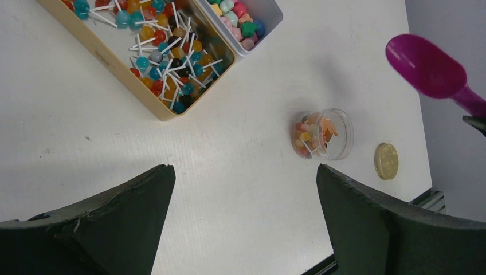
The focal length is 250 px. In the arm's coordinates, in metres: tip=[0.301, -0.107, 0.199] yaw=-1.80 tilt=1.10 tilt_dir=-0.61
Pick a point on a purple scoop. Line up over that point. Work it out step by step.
Purple scoop: at (427, 68)
Where the gripper would land: (155, 167)
Error right in the picture ≈ 0.331 m
Error up in the picture ≈ 0.146 m
Picture right, in the arm's axes = (cos(yaw), sin(yaw)) = (cos(-1.80), sin(-1.80)) = (-0.227, -0.974)
Picture up, in the arm's axes = (-sin(yaw), cos(yaw)) = (0.974, -0.227)
Move = error right · picture right + error up · picture up = 0.331 · (-0.227, -0.974) + 0.146 · (0.974, -0.227) = (0.067, -0.356) m
Target = tip + move = (0.301, -0.107) + (0.067, -0.356) = (0.368, -0.463) m
Length of the move = √(0.067² + (-0.356)²) = 0.362 m
Lined up to begin with (within 0.02 m)? 0.362 ≥ 0.02, so no
